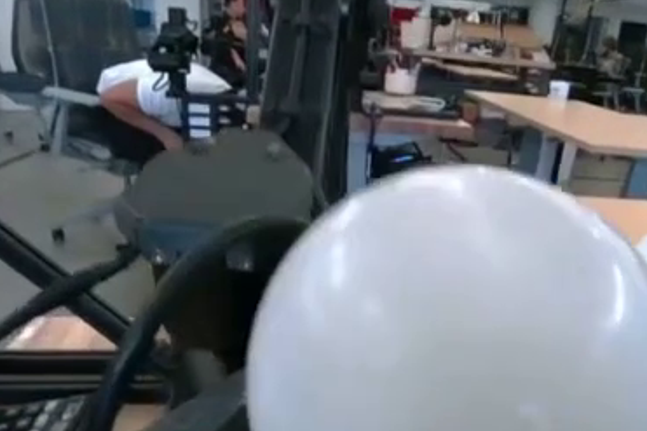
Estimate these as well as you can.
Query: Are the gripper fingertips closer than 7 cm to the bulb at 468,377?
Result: yes
